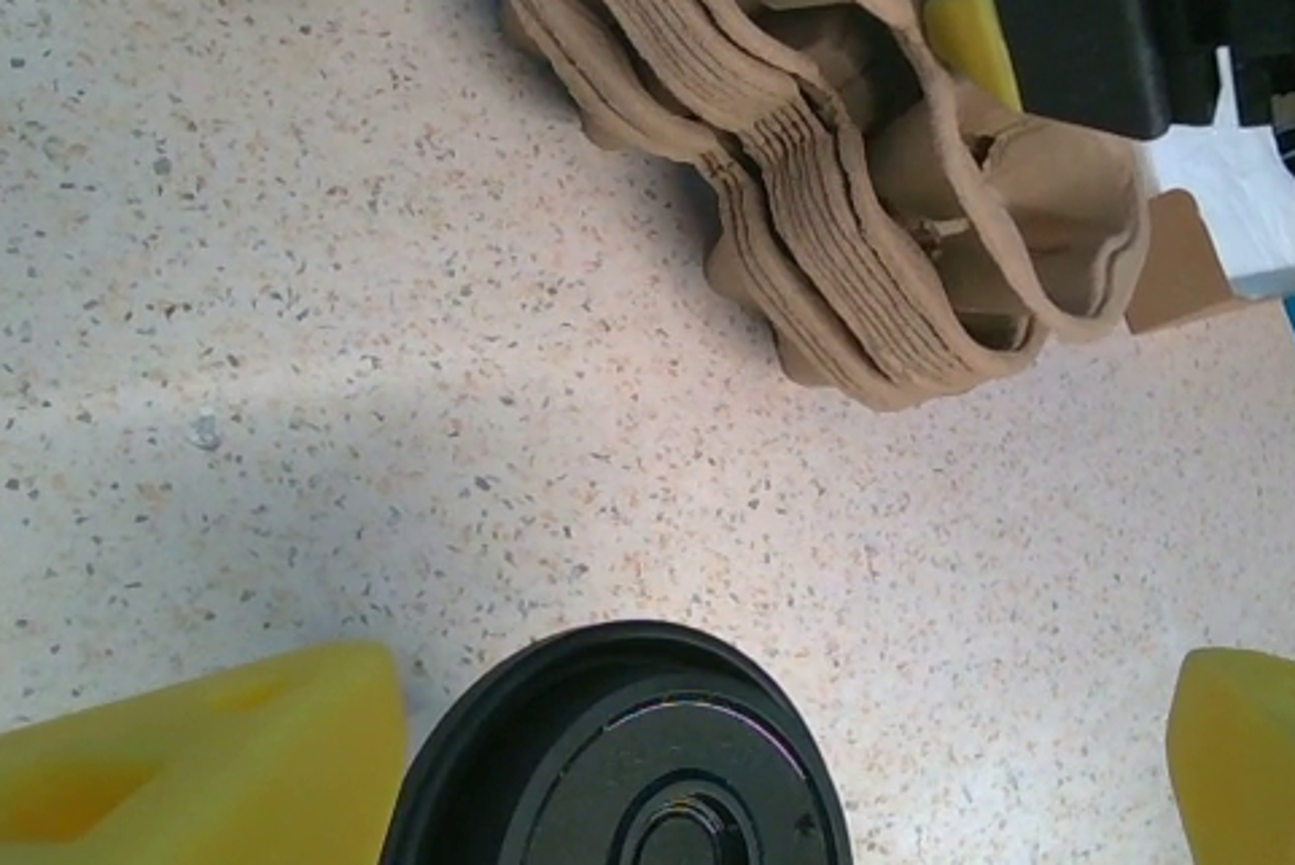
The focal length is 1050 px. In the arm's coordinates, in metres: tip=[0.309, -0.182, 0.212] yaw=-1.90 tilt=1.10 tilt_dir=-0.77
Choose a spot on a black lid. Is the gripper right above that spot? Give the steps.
Black lid: at (623, 809)
Going straight down, the gripper lands at: (211, 777)
Error right in the picture ~ 0.033 m
Error up in the picture ~ -0.008 m
Picture right, in the arm's axes = (cos(yaw), sin(yaw)) = (cos(-1.90), sin(-1.90)) = (-0.323, -0.946)
Picture up, in the arm's axes = (-sin(yaw), cos(yaw)) = (0.946, -0.323)
Move = error right * picture right + error up * picture up = 0.033 * (-0.323, -0.946) + (-0.008) * (0.946, -0.323) = (-0.018, -0.029) m
New position = tip + move = (0.309, -0.182) + (-0.018, -0.029) = (0.291, -0.211) m
Distance to move = sqrt((-0.018)**2 + (-0.029)**2) = 0.034 m
Lined up (within 0.02 m)? 0.034 >= 0.02, so no
